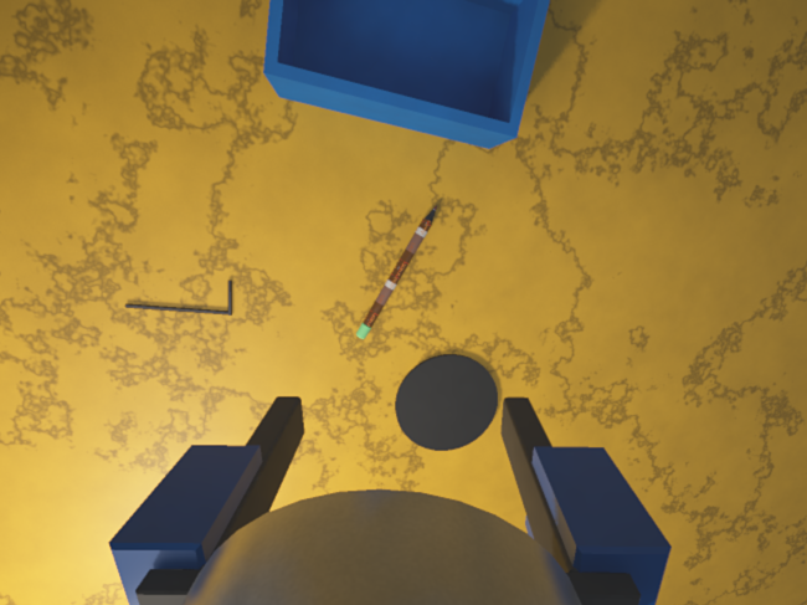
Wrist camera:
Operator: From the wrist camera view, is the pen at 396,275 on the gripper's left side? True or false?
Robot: True
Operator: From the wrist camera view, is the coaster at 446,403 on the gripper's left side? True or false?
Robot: False
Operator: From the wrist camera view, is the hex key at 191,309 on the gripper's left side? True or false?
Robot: True
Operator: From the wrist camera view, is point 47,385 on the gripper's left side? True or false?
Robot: True
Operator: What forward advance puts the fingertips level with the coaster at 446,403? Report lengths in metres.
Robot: 0.22 metres
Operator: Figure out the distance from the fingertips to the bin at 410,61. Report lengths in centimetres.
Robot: 28 centimetres
